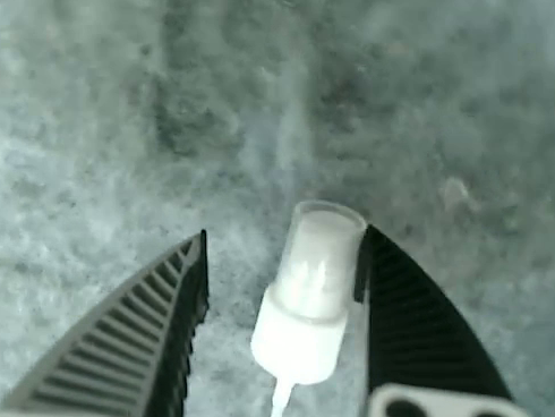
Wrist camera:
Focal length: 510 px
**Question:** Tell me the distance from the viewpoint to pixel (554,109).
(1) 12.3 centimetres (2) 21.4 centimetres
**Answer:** 1

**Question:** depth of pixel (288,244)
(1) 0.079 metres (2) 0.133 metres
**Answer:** 2

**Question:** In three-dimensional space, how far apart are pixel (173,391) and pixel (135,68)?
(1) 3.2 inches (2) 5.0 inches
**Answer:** 1

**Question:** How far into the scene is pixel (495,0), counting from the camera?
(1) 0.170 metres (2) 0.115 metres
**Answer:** 2

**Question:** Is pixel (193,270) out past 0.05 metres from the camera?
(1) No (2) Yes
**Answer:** 2

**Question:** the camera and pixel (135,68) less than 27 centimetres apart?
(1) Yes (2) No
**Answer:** 1

